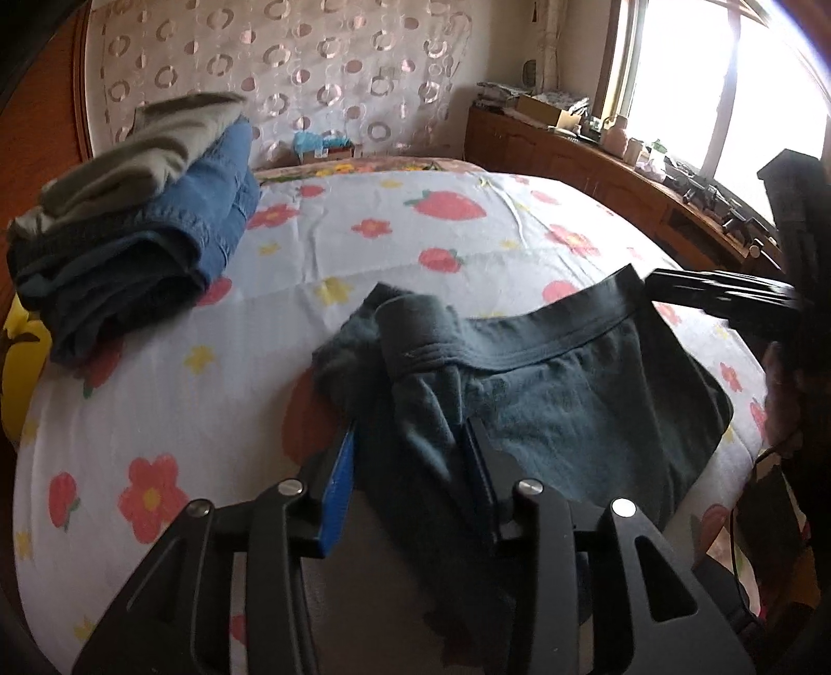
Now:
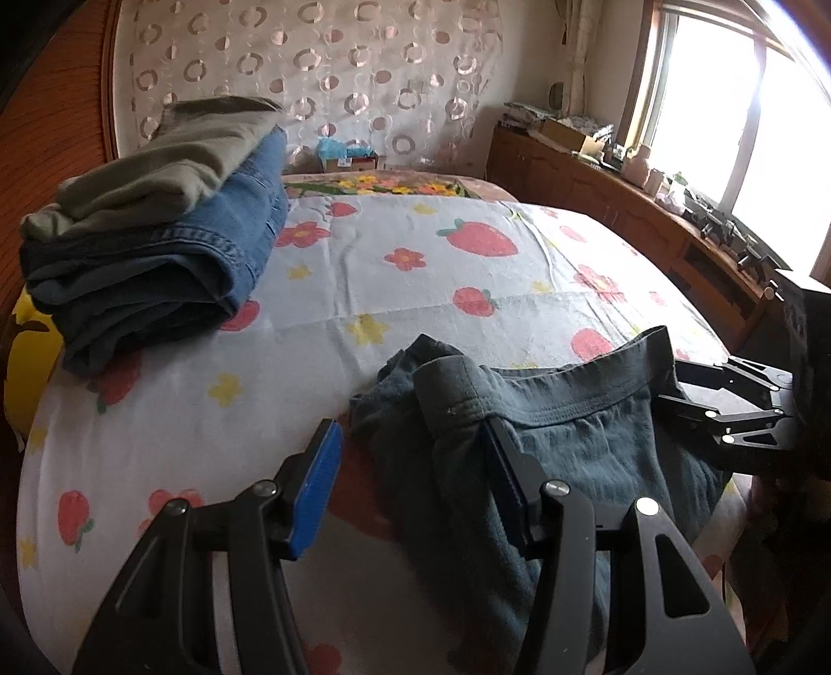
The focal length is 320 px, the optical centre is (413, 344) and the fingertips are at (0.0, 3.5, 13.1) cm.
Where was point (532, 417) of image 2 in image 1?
[499, 361]
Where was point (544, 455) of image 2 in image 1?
[513, 396]
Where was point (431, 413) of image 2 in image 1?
[390, 355]
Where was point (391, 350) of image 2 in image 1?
[355, 306]
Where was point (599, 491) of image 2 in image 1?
[578, 433]
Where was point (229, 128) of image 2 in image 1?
[194, 119]
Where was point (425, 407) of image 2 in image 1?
[379, 347]
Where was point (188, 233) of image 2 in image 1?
[158, 212]
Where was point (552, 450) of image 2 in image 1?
[523, 391]
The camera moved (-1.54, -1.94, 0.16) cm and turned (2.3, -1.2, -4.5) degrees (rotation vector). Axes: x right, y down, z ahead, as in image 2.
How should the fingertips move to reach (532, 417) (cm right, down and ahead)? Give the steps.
In image 1: (499, 361)
Lens distortion: too large to triangulate
Depth by eye ≈ 14.2 cm
Right of the camera ≈ 5.6 cm
Down from the camera ≈ 3.4 cm
Offset = (right, down, depth) - fingertips = (5.6, 3.4, 14.2) - (0.0, 3.5, 13.1) = (5.6, -0.1, 1.1) cm
Between the fingers? no
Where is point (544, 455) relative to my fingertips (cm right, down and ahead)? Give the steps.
In image 1: (513, 396)
Lens distortion: too large to triangulate
Depth by eye ≈ 13.2 cm
Right of the camera ≈ 6.0 cm
Down from the camera ≈ 5.1 cm
Offset = (right, down, depth) - fingertips = (6.0, 5.1, 13.2) - (0.0, 3.5, 13.1) = (6.0, 1.6, 0.1) cm
Between the fingers? no
